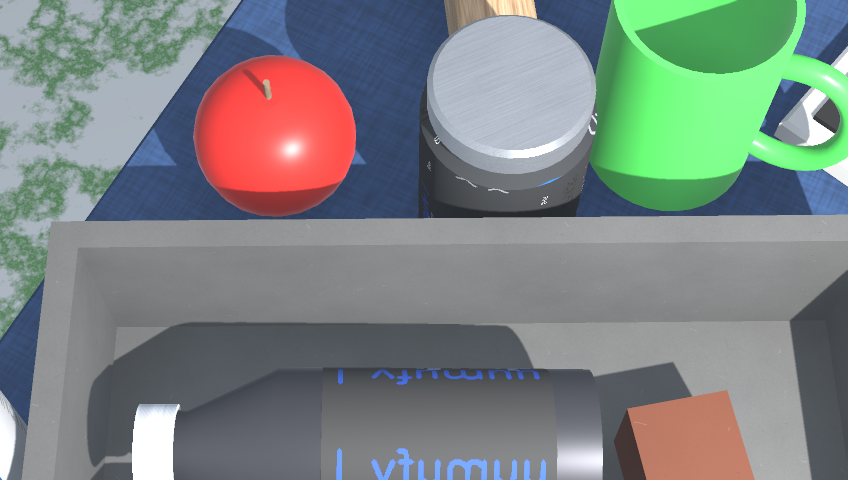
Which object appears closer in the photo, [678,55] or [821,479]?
[821,479]

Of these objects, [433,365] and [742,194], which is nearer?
[433,365]

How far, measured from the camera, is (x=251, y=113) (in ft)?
1.738

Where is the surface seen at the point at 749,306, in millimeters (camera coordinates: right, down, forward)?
(126, 26, 541)

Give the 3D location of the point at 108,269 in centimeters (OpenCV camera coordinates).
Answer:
(-11.3, 1.1, 50.2)

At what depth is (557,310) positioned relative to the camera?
1.777 ft

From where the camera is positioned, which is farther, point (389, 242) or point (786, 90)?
point (786, 90)

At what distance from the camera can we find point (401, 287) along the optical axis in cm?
52.0

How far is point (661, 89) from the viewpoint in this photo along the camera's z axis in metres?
0.503

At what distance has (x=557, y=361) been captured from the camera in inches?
21.49

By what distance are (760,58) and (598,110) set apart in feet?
0.219

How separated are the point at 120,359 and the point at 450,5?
7.90 inches

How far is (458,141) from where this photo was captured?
0.475 m

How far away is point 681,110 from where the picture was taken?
0.510 metres

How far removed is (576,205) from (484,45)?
8.1 centimetres

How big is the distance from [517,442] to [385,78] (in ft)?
0.679

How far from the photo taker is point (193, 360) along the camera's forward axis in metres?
0.545

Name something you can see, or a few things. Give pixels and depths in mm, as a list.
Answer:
- mug [700,117]: 512 mm
